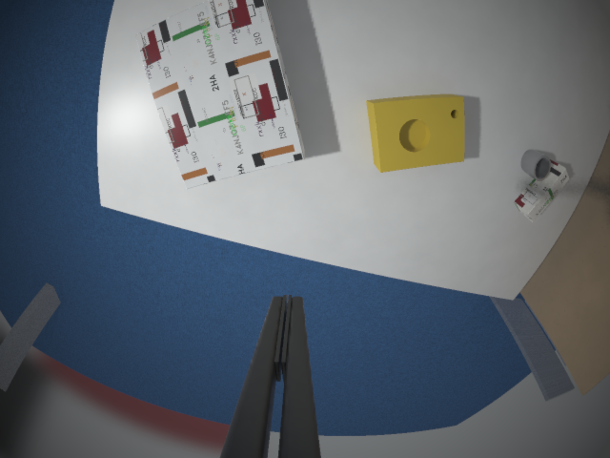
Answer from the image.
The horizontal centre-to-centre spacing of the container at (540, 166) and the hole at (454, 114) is 7 inches.
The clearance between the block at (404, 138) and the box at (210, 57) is 3 inches.
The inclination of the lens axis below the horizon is 58°.
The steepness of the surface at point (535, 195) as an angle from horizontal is 89°.
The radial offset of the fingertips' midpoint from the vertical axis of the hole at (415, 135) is 5 inches.
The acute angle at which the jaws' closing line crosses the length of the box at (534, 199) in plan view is 53°.
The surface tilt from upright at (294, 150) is 90°.
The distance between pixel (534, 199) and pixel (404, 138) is 10 inches.
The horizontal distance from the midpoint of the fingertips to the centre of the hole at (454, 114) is 7 inches.
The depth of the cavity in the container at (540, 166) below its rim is 1 inch.
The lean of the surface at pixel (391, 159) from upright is 90°.
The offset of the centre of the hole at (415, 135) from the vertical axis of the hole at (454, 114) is 2 inches.
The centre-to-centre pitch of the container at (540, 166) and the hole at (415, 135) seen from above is 9 inches.
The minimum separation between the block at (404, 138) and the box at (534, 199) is 6 inches.
